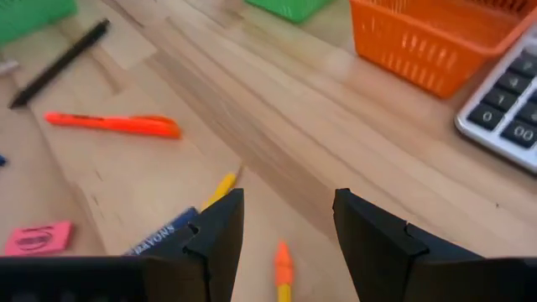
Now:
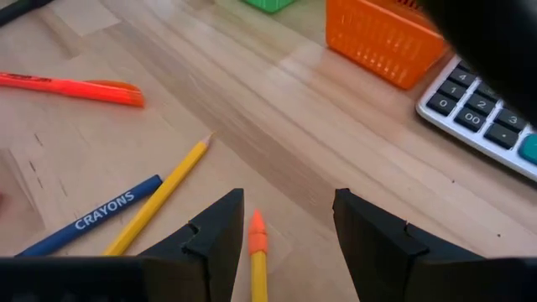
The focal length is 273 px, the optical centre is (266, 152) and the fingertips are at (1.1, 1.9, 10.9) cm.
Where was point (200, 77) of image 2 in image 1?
[230, 102]
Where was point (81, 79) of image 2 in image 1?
[127, 115]
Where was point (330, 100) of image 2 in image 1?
[359, 117]
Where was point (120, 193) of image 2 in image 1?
[163, 225]
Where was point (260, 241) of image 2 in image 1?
[286, 274]
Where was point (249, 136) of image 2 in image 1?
[277, 163]
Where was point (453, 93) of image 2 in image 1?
[501, 103]
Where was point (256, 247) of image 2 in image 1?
[282, 280]
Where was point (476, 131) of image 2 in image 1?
[528, 147]
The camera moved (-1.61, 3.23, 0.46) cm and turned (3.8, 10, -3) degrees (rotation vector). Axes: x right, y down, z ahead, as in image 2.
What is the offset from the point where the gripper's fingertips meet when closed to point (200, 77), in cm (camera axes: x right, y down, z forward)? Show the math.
Match in image 1: (230, 102)
Lens distortion: small
With the camera's turn undone = (230, 102) rotated by (-3.8, -10, 3) degrees = (183, 116)
Parallax in y = 116 − 77 = 39 px
Pixels from centre = 116 − 152 = -36 px
Depth = (focal length × move down − pixels from centre × move ahead) ÷ parallax = (273 × 3.23 − (-36) × 0.46) ÷ 39 = (881.79 − (-16.56)) ÷ 39 = 898.35 ÷ 39 = 23.0 cm
Right of the camera = (x − centre x) × depth ÷ focal length = (200 − 266) × 23.0 ÷ 273 = -5.6 cm
Down from the camera = (y − centre y) × depth ÷ focal length = (77 − 152) × 23.0 ÷ 273 = -6.3 cm
Offset = (right, down, depth) − fingertips = (-5.6, -6.3, 23.0) − (1.1, 1.9, 10.9) = (-6.7, -8.2, 12.1) cm
If I closed now, would that point be between the fingertips? no
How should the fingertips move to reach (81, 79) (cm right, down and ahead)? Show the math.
Match in image 1: (127, 115)
Lens distortion: small
With the camera's turn undone = (127, 115) rotated by (-3.8, -10, 3) degrees = (64, 121)
Parallax in y = 121 − 79 = 42 px
Pixels from centre = 121 − 152 = -31 px
Depth = (focal length × move down − pixels from centre × move ahead) ÷ parallax = (273 × 3.23 − (-31) × 0.46) ÷ 42 = (881.79 − (-14.26)) ÷ 42 = 896.05 ÷ 42 = 21.3 cm
Right of the camera ≈ -14.6 cm
Down from the camera ≈ -5.8 cm
Offset = (right, down, depth) − fingertips = (-14.6, -5.8, 21.3) − (1.1, 1.9, 10.9) = (-15.7, -7.7, 10.4) cm
If I closed now, would that point be between the fingertips? no
